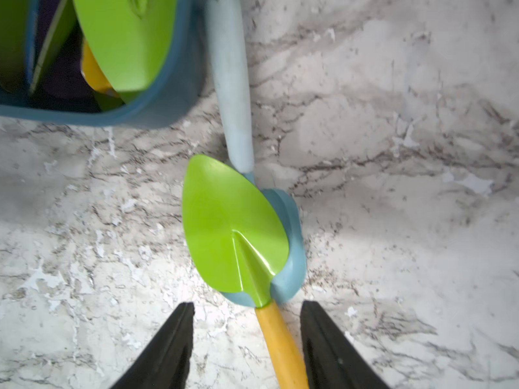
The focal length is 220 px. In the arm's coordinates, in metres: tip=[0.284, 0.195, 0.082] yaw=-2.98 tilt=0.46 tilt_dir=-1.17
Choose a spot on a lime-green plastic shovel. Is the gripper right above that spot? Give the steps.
Lime-green plastic shovel: at (237, 239)
Going straight down, the gripper lands at: (253, 264)
Gap right in the picture ≈ -0.011 m
Gap up in the picture ≈ 0.017 m
Picture right, in the arm's axes = (cos(yaw), sin(yaw)) = (cos(-2.98), sin(-2.98)) = (-0.987, -0.161)
Picture up, in the arm's axes = (-sin(yaw), cos(yaw)) = (0.161, -0.987)
Move = gap right × picture right + gap up × picture up = -0.011 × (-0.987, -0.161) + 0.017 × (0.161, -0.987) = (0.014, -0.015) m
Target = tip + move = (0.284, 0.195) + (0.014, -0.015) = (0.298, 0.180) m
Length of the move = √(0.014² + (-0.015)²) = 0.021 m
Lined up (within 0.02 m)? 0.021 ≥ 0.02, so no
